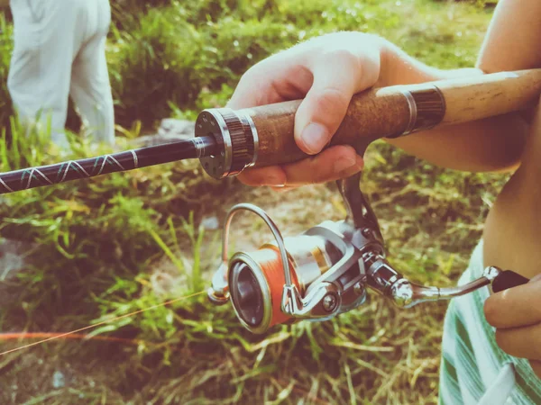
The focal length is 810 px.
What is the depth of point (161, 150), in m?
0.382
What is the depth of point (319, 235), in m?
0.493
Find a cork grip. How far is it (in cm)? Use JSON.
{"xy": [351, 130], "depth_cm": 45.3}
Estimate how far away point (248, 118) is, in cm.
41.4
